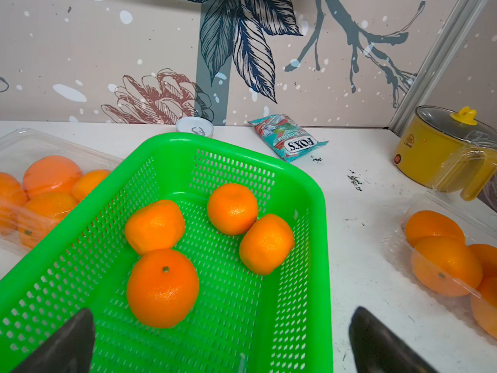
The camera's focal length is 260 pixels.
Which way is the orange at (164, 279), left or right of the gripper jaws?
Left.
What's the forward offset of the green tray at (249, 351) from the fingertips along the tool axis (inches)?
About 4.2 inches.
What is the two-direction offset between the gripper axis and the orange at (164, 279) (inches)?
Left: 2.3 inches; down: 4.9 inches.
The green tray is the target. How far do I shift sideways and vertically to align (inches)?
Right: 1.2 inches; down: 8.0 inches.
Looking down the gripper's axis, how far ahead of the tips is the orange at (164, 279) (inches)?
About 5.1 inches.
